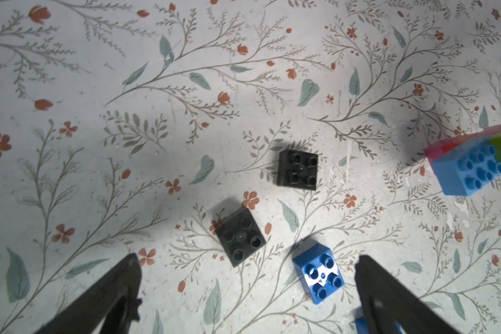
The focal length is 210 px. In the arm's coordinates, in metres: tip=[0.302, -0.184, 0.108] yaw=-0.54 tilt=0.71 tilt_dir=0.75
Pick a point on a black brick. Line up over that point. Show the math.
Black brick: at (239, 241)
Where the gripper would land: (233, 236)
Gap right in the picture ≈ 0.005 m
Gap up in the picture ≈ -0.005 m
Picture right, in the arm's axes = (cos(yaw), sin(yaw)) = (cos(-0.54), sin(-0.54)) = (0.858, -0.514)
Picture up, in the arm's axes = (-sin(yaw), cos(yaw)) = (0.514, 0.858)
Move = gap right × picture right + gap up × picture up = 0.005 × (0.858, -0.514) + (-0.005) × (0.514, 0.858) = (0.002, -0.007) m
New position = tip + move = (0.302, -0.184) + (0.002, -0.007) = (0.304, -0.191) m
Length of the move = √(0.002² + (-0.007)²) = 0.007 m
Already lined up (within 0.02 m)? 0.007 < 0.02, so yes
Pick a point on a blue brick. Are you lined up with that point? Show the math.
Blue brick: at (318, 272)
Where the gripper would land: (233, 236)
Gap right in the picture ≈ 0.071 m
Gap up in the picture ≈ -0.030 m
Picture right, in the arm's axes = (cos(yaw), sin(yaw)) = (cos(-0.54), sin(-0.54)) = (0.858, -0.514)
Picture up, in the arm's axes = (-sin(yaw), cos(yaw)) = (0.514, 0.858)
Move = gap right × picture right + gap up × picture up = 0.071 × (0.858, -0.514) + (-0.030) × (0.514, 0.858) = (0.045, -0.062) m
New position = tip + move = (0.302, -0.184) + (0.045, -0.062) = (0.347, -0.246) m
Length of the move = √(0.045² + (-0.062)²) = 0.077 m
Lined up (within 0.02 m)? 0.077 ≥ 0.02, so no
